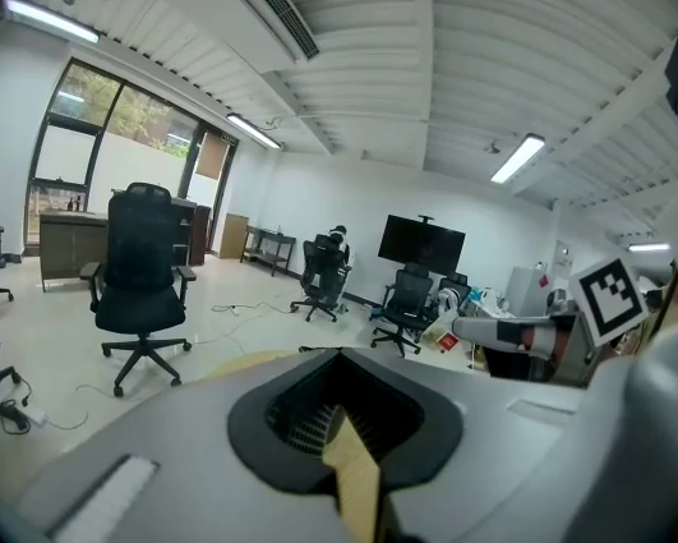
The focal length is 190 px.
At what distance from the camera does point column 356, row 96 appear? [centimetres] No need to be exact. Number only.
188

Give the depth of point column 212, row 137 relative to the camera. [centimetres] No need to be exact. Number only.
295

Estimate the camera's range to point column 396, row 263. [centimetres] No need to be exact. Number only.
334

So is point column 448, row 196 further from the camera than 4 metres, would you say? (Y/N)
N

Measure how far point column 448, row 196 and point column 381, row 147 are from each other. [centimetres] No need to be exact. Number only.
150

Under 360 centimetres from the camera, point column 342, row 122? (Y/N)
Y

